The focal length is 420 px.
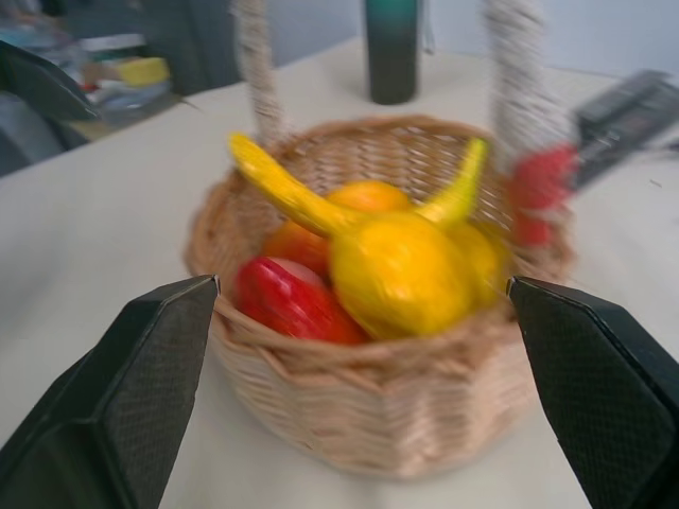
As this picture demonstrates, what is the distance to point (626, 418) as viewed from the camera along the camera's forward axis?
0.202ft

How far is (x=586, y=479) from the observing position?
0.071m

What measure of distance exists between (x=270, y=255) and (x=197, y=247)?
66 millimetres

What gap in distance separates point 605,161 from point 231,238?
0.359m

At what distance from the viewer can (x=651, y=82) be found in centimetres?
47.8

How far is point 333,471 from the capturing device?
20.7 cm

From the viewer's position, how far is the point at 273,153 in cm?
26.5

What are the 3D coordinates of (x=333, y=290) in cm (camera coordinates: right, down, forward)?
(0.0, 1.7, 19.5)

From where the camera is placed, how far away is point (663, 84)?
0.470 metres

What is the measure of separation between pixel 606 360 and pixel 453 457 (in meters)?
0.150

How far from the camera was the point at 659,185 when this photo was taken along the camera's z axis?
0.357 metres

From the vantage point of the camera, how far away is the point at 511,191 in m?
0.133

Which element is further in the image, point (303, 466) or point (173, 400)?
point (303, 466)

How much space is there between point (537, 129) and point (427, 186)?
0.183 metres

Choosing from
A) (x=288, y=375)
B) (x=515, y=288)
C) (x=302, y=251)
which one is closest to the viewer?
(x=515, y=288)

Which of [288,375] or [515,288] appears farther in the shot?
[288,375]

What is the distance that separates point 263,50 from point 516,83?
0.158 metres

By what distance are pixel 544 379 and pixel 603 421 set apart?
0.062ft

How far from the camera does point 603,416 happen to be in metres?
0.067

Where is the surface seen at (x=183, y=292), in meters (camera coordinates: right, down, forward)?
(-0.030, 0.007, 0.082)

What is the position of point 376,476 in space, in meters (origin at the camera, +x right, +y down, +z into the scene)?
(0.020, 0.107, 0.200)

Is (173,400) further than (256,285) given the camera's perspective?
No

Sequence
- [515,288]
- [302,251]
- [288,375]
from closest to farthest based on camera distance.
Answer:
[515,288], [288,375], [302,251]
